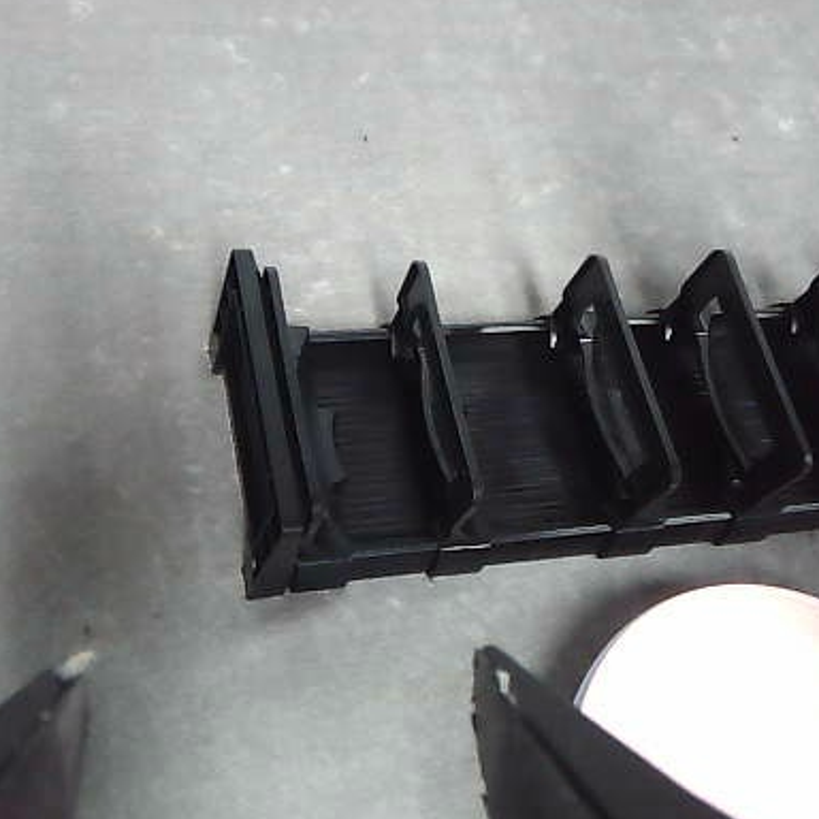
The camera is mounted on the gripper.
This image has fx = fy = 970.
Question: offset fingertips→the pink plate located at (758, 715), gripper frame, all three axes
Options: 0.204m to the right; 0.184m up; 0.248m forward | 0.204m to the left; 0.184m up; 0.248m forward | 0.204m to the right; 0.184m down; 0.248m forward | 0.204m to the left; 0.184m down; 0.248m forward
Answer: 0.204m to the right; 0.184m down; 0.248m forward

